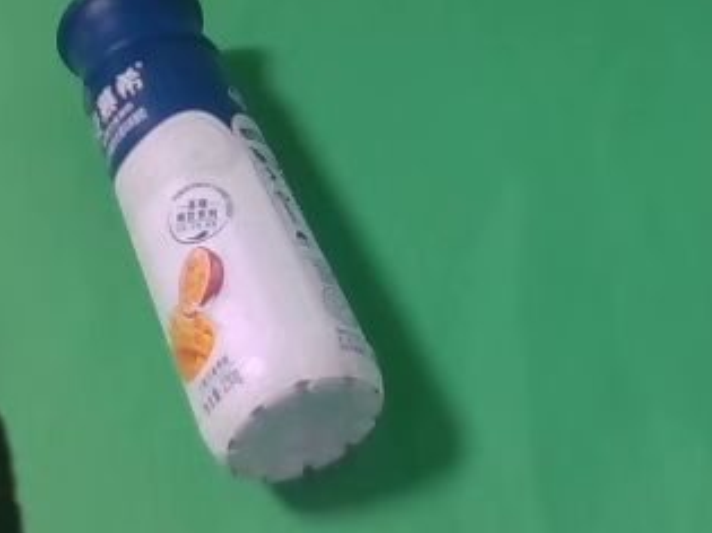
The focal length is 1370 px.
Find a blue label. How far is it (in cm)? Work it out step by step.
Pixel: (150, 82)
Opposite edges: (94, 122), (221, 67)
Size in pixels = √((221 − 94)² + (122 − 67)²) = 138 px
Real size ≈ 4.3 cm
Distance from the camera = focal length × real size / size in pixels = 1370 × 4.3 / 138 = 42.7 cm
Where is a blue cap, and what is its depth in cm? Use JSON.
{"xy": [129, 7], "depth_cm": 45.5}
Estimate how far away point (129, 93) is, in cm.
43.3
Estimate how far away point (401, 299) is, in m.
0.430
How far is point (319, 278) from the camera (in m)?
0.389
